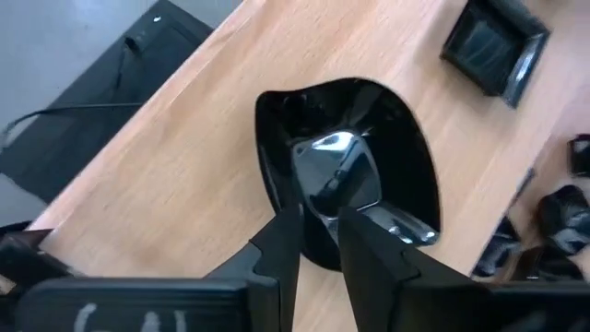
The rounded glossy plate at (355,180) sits 5.6 inches from the camera.
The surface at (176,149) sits 5.3 inches from the camera.
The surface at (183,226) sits 5.3 inches from the camera.
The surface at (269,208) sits 5.7 inches from the camera.
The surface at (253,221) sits 5.6 inches from the camera.
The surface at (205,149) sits 5.4 inches from the camera.
